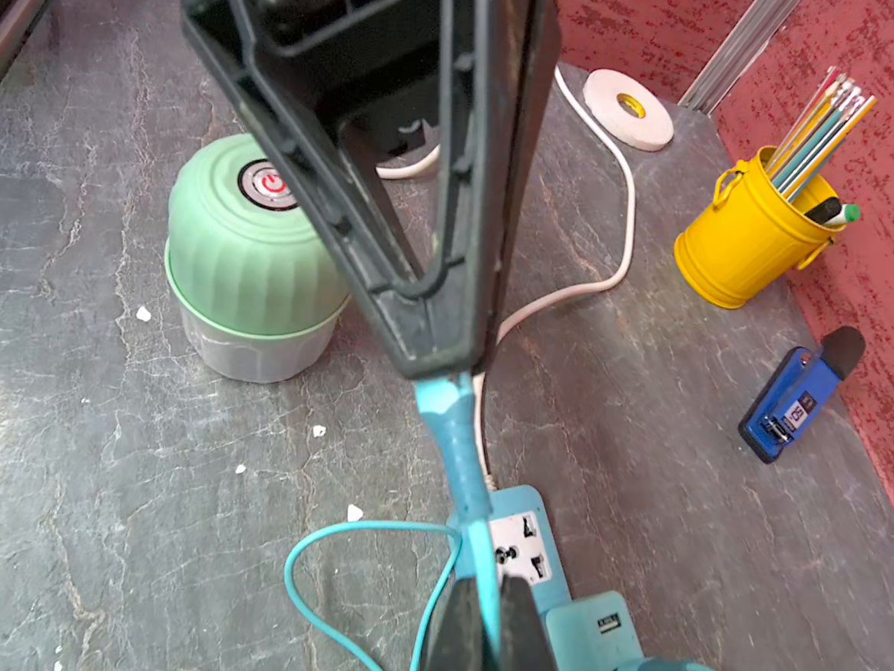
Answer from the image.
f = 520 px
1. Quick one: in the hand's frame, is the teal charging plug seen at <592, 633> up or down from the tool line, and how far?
down 4.9 in
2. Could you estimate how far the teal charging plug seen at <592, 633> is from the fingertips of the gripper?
6.1 in
